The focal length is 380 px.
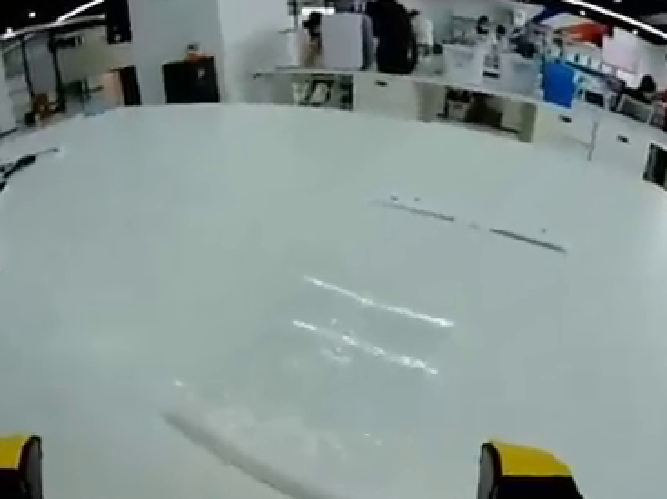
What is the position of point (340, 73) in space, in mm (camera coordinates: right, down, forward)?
(86, -1142, 2321)

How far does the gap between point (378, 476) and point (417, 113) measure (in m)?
2.359

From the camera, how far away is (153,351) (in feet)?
0.960

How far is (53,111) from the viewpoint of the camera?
14.251 feet

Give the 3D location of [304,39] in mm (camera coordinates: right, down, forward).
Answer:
(-146, -1500, 2440)

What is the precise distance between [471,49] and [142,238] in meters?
2.233

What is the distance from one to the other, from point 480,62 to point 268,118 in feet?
5.434

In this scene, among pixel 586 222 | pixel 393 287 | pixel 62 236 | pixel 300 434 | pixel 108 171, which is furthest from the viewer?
pixel 108 171

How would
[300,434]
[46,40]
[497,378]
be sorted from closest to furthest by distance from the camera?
[300,434] → [497,378] → [46,40]

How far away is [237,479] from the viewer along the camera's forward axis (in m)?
0.204

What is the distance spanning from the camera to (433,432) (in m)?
0.243

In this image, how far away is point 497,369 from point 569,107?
230.2cm

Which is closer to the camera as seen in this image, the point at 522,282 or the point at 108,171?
the point at 522,282

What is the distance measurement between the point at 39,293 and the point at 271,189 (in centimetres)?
37.1

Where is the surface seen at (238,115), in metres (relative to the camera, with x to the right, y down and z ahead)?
(-0.275, -0.412, 1.093)

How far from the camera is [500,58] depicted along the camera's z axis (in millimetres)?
2137

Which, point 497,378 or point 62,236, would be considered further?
point 62,236

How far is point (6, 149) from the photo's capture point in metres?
1.037

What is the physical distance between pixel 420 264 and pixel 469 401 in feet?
0.610

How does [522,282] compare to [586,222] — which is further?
[586,222]

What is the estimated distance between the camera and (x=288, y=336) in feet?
1.052

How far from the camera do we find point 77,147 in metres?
0.899

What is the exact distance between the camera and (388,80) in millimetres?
2211
